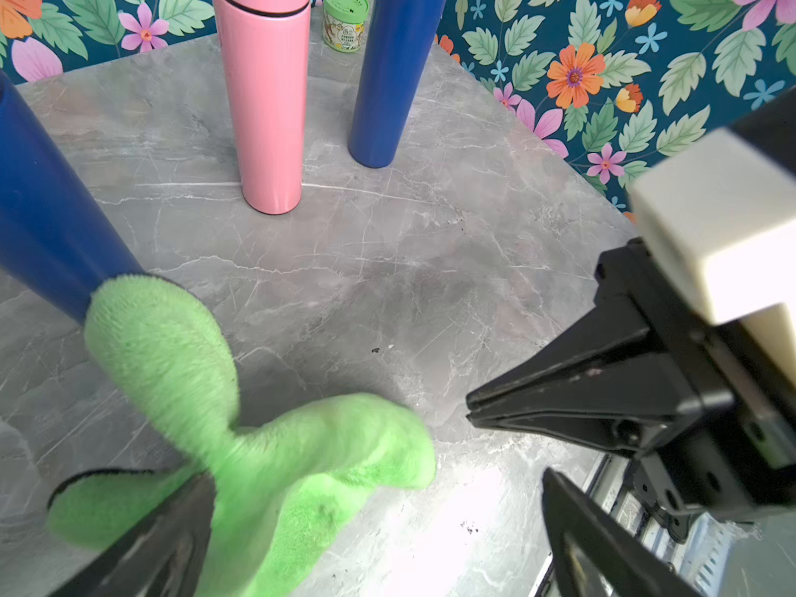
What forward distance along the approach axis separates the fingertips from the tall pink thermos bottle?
About 207 millimetres
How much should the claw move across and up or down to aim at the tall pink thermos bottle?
79 millimetres to the left, 138 millimetres up
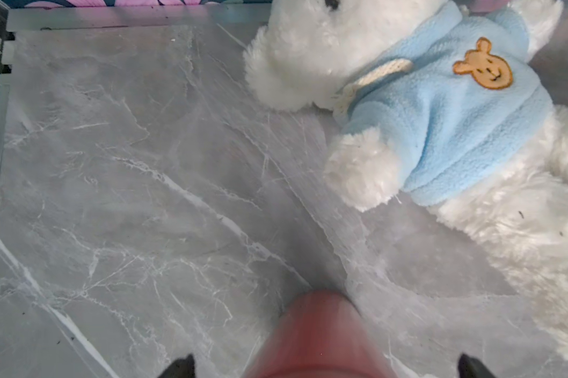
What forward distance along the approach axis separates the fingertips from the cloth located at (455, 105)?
About 129 millimetres
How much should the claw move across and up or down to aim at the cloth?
67 millimetres to the right, 30 millimetres up
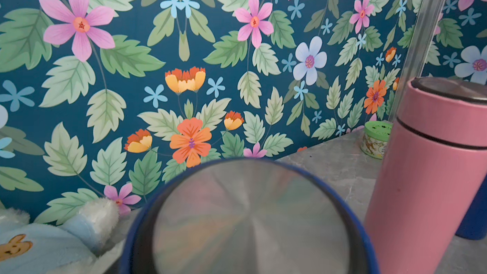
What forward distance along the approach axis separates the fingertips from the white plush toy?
About 45 millimetres
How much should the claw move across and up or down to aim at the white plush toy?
182 millimetres to the left, 91 millimetres down
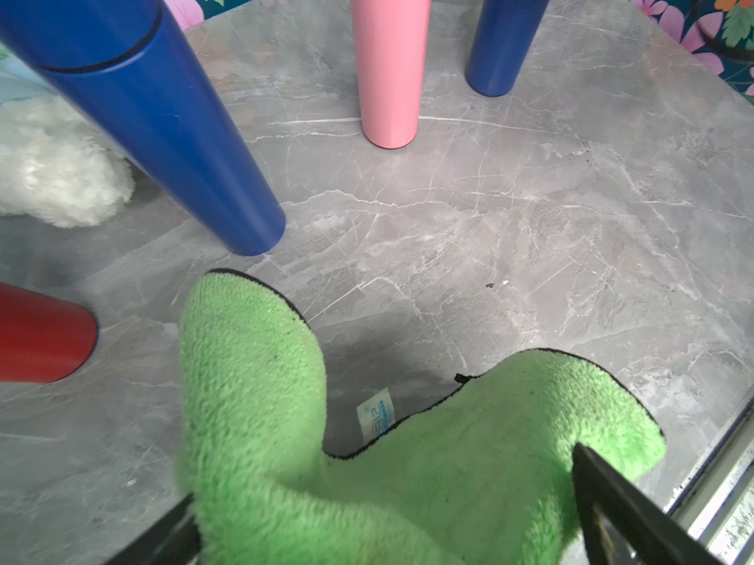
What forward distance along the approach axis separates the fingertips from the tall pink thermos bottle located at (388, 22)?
About 242 millimetres
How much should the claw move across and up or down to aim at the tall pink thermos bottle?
26 millimetres to the left, 147 millimetres up
